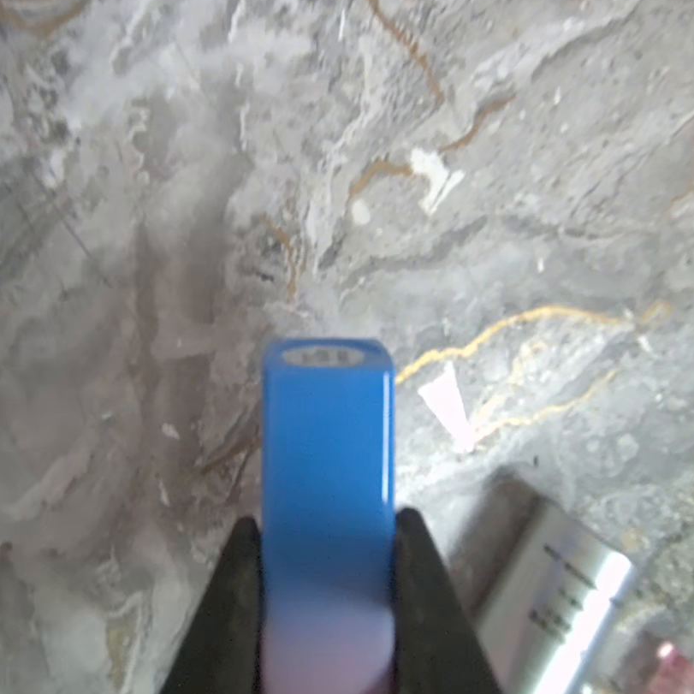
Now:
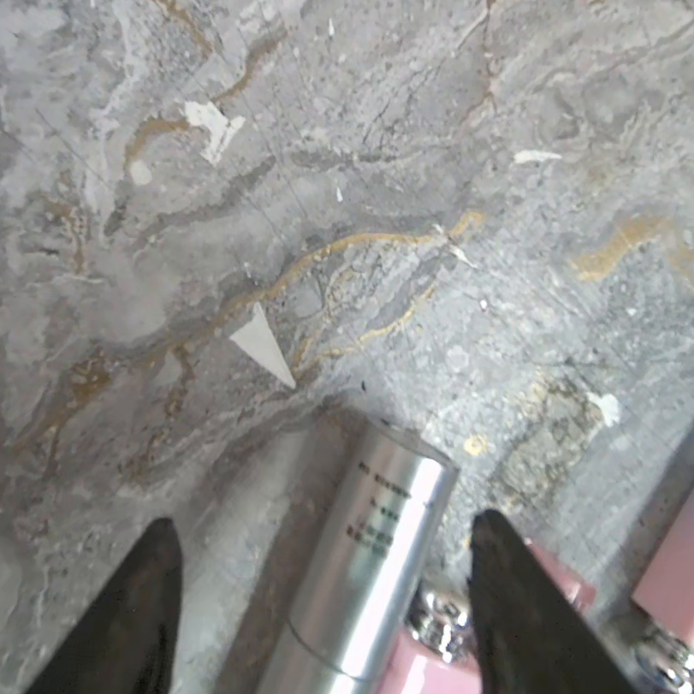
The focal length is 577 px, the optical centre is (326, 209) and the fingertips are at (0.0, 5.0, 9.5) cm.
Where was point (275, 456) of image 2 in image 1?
[443, 517]
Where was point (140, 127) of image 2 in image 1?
[367, 166]
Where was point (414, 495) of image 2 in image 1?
[599, 588]
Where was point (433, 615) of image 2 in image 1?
out of view
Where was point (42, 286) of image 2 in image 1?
[253, 310]
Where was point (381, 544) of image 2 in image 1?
[563, 634]
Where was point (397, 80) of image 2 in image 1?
[611, 158]
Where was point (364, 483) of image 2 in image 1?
[551, 568]
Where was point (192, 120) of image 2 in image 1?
[415, 167]
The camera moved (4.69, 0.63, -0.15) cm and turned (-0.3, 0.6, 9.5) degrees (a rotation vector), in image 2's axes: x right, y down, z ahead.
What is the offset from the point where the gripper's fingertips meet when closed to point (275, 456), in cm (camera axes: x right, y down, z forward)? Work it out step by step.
In image 1: (443, 517)
Lens distortion: small
With the camera's turn undone = (443, 517) rotated by (0.3, -0.6, -9.5) degrees = (485, 489)
Parallax in x = 485 - 275 = 210 px
Pixels from centre = 485 - 326 = 159 px
Depth = (focal length · move right - pixels from centre · move ahead) / parallax = (577 · 4.69 - 159 · (-0.15)) / 210 = (2706.13 - (-23.85)) / 210 = 2729.98 / 210 = 13.0 cm
Right of the camera ≈ -1.1 cm
Down from the camera ≈ 5.2 cm
From the fingertips = (right, down, depth) - fingertips = (-1.1, 5.2, 13.0) - (0.0, 5.0, 9.5) = (-1.1, 0.2, 3.5) cm
Would the fingertips close on that exact spot? no
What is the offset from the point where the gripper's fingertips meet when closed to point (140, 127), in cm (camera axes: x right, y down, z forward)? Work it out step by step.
In image 1: (367, 166)
Lens distortion: small
With the camera's turn undone = (367, 166) rotated by (0.3, -0.6, -9.5) degrees = (353, 157)
Parallax in x = 353 - 140 = 213 px
Pixels from centre = 353 - 326 = 27 px
Depth = (focal length · move right - pixels from centre · move ahead) / parallax = (577 · 4.69 - 27 · (-0.15)) / 213 = (2706.13 - (-4.05)) / 213 = 2710.18 / 213 = 12.7 cm
Right of the camera = (x - centre x) · depth / focal length = (140 - 326) · 12.7 / 577 = -4.1 cm
Down from the camera = (y - centre y) · depth / focal length = (127 - 209) · 12.7 / 577 = -1.8 cm
From the fingertips = (right, down, depth) - fingertips = (-4.1, -1.8, 12.7) - (0.0, 5.0, 9.5) = (-4.1, -6.8, 3.2) cm
Would the fingertips close on that exact spot? no
